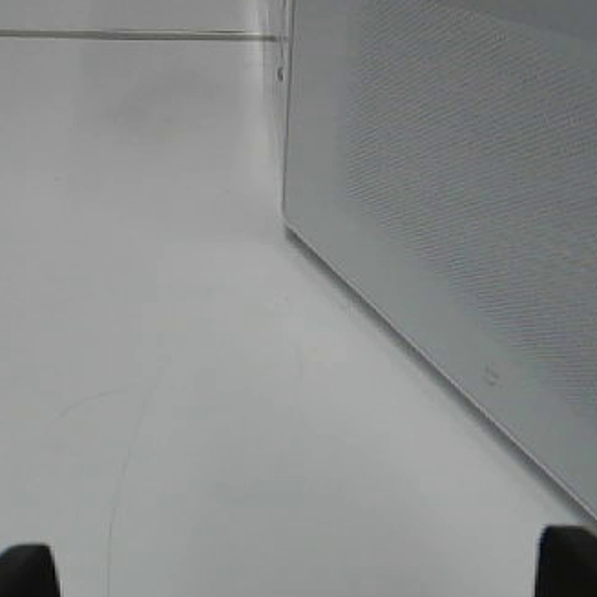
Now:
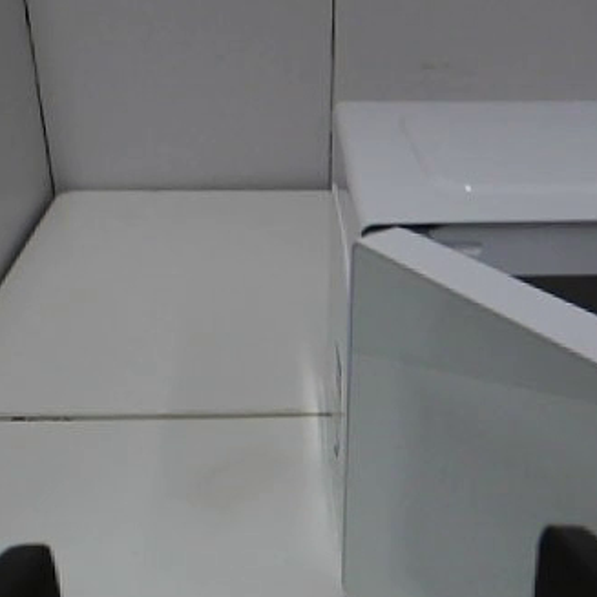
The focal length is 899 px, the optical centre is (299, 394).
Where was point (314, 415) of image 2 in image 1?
[257, 39]
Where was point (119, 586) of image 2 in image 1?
[40, 213]
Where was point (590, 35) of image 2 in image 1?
out of view
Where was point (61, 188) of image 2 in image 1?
out of view
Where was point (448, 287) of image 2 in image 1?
out of view
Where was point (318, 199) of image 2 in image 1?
out of view
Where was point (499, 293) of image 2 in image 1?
out of view
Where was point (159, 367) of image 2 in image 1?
out of view
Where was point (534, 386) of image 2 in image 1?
out of view
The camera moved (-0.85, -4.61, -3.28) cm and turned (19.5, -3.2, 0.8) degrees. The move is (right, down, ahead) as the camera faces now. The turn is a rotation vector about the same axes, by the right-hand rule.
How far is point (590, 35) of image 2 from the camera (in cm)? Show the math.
Same point in image 1: out of view, so can't triangulate
Estimated depth ≈ 117.2 cm
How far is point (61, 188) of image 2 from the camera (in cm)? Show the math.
Same point in image 1: out of view, so can't triangulate
Estimated depth ≈ 134.1 cm
